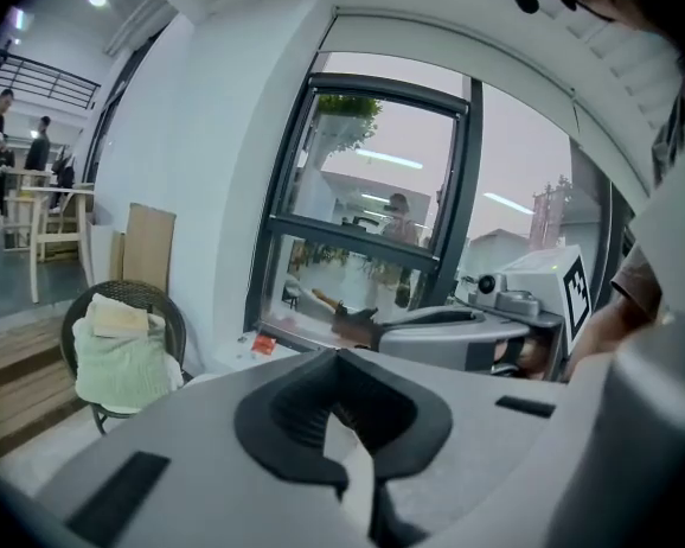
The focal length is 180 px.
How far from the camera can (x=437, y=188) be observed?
0.741m

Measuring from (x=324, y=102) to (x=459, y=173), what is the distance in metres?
0.793

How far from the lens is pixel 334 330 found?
1174 millimetres

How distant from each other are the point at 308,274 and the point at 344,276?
0.226 m

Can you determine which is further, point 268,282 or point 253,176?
point 268,282

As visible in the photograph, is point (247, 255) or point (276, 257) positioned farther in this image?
point (276, 257)

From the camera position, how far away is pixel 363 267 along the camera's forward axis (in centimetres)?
103.7

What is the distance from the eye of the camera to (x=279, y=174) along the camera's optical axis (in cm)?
78.9

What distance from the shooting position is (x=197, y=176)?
57.2cm

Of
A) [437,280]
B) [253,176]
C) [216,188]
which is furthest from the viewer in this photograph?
[437,280]

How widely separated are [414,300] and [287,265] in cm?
80.5

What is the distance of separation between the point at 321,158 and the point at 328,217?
1.027ft

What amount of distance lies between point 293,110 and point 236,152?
434 mm

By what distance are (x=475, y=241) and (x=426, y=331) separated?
88.5 cm

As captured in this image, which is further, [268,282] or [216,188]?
[268,282]

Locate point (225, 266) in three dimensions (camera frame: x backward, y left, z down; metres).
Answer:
(-0.678, 0.497, -0.028)

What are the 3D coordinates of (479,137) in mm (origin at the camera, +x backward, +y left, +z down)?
(-600, -666, -644)

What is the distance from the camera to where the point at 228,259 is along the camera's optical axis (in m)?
0.680

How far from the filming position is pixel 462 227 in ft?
2.289

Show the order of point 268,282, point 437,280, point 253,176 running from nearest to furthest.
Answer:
point 253,176, point 437,280, point 268,282

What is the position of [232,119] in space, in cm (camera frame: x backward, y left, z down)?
(-50.3, 44.2, -62.5)

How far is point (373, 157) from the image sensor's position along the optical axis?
0.760 metres

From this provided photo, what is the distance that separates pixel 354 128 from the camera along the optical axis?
741mm
